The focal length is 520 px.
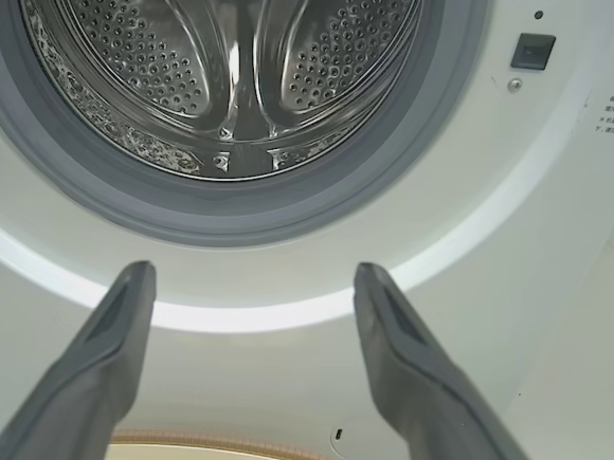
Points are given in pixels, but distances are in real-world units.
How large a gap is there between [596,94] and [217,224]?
10.54 inches

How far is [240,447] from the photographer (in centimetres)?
45.2

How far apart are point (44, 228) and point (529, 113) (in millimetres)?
361

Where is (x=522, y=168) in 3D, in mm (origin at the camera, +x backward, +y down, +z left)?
(-371, -42, -145)

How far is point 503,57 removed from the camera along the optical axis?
0.33 m

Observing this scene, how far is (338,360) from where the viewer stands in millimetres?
469

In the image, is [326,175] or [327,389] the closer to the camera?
[326,175]

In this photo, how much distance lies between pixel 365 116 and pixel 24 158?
248mm

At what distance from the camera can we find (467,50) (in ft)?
1.07

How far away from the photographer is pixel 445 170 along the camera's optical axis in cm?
37.9

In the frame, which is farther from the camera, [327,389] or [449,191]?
[327,389]

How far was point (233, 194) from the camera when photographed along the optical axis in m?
0.41

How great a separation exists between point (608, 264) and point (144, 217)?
89.8 centimetres

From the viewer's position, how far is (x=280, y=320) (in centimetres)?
44.3

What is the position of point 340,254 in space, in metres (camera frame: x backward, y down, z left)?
(-0.422, 0.019, -0.025)

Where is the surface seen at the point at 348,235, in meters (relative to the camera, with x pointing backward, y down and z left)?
(-0.412, 0.004, -0.031)

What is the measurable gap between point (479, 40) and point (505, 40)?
0.056ft

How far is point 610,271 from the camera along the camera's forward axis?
0.98 metres

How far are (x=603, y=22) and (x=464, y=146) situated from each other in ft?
0.35

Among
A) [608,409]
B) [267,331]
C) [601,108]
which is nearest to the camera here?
[601,108]

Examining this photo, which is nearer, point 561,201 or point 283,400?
point 561,201

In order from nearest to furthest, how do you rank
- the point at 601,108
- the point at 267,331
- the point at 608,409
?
the point at 601,108
the point at 267,331
the point at 608,409

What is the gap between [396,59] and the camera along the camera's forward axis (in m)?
0.36
